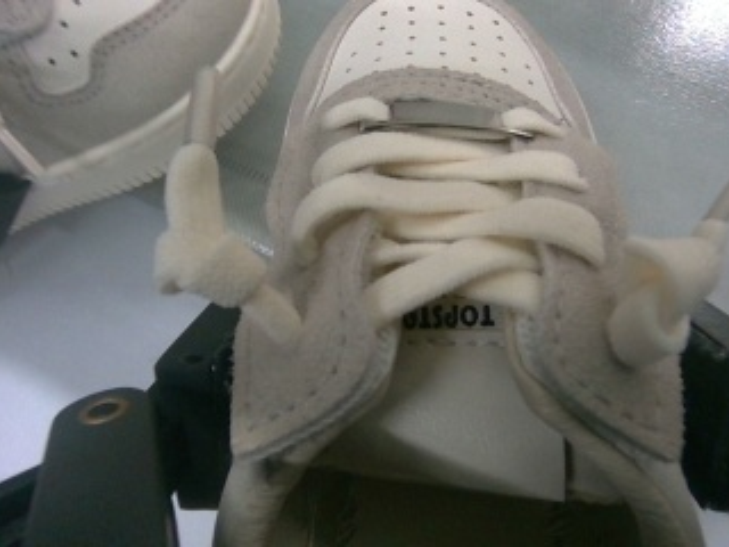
Tell me the distance from the viewpoint to pixel (648, 90).
A. 0.27 m B. 0.16 m
B
Let me know the depth of pixel (570, 55).
A. 0.10 m B. 0.05 m C. 0.17 m
C
Camera-to-pixel (468, 190) range?
A. 0.13 m B. 0.28 m C. 0.06 m
C
Now find how far pixel (468, 190) is from pixel (648, 90).
A. 0.14 m B. 0.10 m
A
is pixel (351, 190) closer than 0.04 m to the camera
A. No B. Yes
A
Tell me: pixel (119, 37) or pixel (552, 30), which is nearer the camera?
A. pixel (552, 30) B. pixel (119, 37)
B
